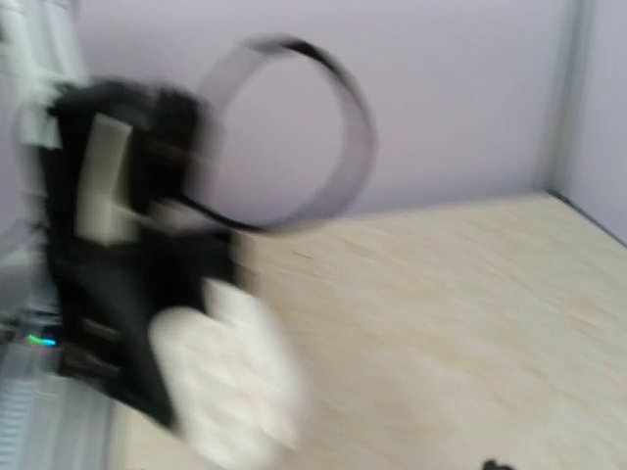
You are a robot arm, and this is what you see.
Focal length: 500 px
Give me the range from the camera to pixel 66,403.
0.452 m.
If I'm looking through this camera, how far away is pixel 129,310?
0.192 m.
Measure pixel 263,387 to pixel 528,194, straight line.
0.877 m.
Estimate the distance from the camera to pixel 263,387.
0.163 m.
